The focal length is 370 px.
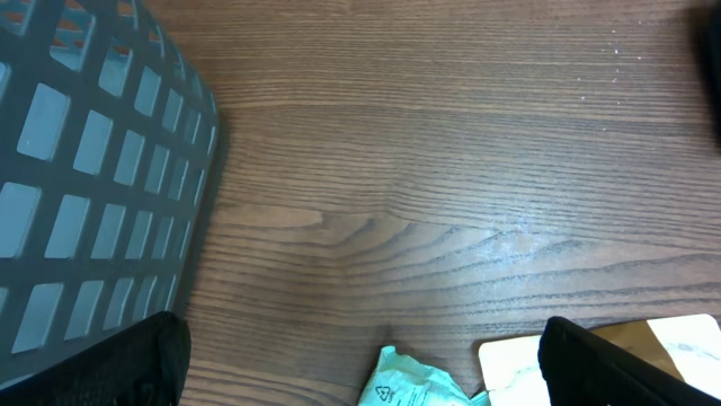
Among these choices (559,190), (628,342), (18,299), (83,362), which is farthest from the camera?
(559,190)

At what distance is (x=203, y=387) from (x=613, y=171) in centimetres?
33.9

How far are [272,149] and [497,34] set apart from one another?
203 millimetres

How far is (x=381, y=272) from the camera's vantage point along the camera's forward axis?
0.883ft

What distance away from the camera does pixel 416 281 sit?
0.265 metres

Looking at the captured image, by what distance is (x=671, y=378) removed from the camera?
0.063 m

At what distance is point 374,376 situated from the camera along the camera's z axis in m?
0.235

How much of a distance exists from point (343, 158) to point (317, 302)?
11.2 cm

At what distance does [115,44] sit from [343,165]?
0.165 metres

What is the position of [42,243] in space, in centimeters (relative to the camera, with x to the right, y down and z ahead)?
(-12.2, 1.5, 13.8)

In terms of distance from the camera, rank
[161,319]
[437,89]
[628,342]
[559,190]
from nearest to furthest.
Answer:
[161,319]
[628,342]
[559,190]
[437,89]

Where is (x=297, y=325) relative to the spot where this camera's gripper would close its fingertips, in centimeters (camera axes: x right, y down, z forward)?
(-4.6, 5.6, 17.5)

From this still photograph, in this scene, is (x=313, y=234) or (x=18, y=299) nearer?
(x=18, y=299)

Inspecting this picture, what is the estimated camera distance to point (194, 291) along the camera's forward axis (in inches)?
11.18

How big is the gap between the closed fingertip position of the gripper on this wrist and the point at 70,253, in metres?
0.133

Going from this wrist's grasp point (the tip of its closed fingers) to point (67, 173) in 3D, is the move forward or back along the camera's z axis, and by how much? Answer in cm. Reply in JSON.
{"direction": "forward", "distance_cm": 4.8}

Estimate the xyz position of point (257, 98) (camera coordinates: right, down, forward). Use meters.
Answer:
(-0.087, -0.088, 0.307)

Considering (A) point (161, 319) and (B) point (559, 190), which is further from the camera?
(B) point (559, 190)

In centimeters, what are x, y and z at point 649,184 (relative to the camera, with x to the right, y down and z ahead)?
(20.4, -1.4, 25.6)

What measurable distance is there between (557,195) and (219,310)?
10.46 inches

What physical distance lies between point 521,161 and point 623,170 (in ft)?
0.233

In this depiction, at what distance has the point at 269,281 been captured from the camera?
278mm

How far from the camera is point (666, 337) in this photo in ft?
0.755

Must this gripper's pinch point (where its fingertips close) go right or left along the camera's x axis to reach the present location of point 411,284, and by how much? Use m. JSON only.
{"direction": "right", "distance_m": 0.038}

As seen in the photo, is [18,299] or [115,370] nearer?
[115,370]

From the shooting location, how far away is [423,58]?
295 millimetres

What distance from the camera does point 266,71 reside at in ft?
1.018
